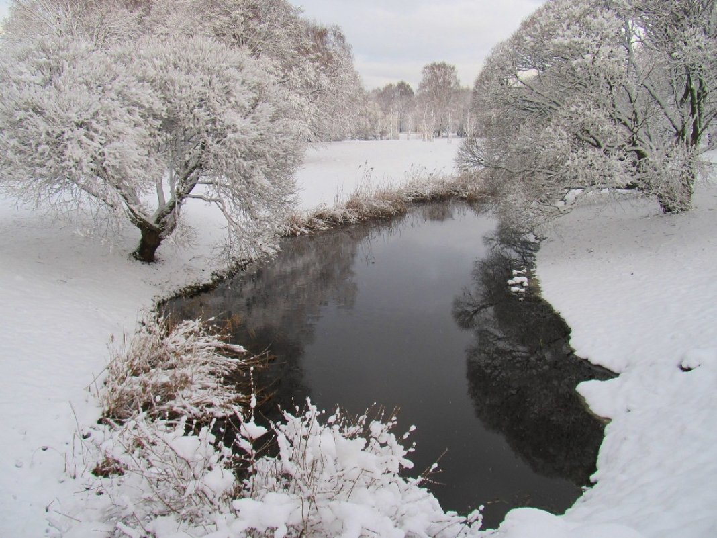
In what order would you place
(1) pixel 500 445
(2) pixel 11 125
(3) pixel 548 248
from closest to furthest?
1. (1) pixel 500 445
2. (2) pixel 11 125
3. (3) pixel 548 248

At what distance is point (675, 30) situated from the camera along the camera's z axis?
11.1m

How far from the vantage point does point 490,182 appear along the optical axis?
1638cm

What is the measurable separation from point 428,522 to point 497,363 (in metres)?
5.56

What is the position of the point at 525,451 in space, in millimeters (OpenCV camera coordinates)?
(2399, 2616, 6133)

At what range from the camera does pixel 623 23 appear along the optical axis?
11.0 meters

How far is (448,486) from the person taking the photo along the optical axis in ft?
18.0

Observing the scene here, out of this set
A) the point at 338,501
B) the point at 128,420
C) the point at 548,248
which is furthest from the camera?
the point at 548,248

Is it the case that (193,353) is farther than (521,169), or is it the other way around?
(521,169)

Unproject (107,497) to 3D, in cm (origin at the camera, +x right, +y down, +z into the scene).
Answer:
(-221, 201, 376)

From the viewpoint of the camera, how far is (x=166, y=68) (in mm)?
10125

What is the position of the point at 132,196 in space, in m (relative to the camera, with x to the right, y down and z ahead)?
(-5.22, -1.67, 9.85)

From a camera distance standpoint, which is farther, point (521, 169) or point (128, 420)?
point (521, 169)

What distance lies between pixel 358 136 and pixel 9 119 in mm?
53309

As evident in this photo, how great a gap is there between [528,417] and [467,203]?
1932cm

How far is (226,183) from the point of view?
37.3ft

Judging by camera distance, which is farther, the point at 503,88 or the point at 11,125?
the point at 503,88

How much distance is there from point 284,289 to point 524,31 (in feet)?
35.2

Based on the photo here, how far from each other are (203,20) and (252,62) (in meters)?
11.9

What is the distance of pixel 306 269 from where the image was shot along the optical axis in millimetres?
14156

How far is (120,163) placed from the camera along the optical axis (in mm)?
8719

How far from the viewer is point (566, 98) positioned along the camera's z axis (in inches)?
461

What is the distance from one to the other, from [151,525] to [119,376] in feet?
11.3
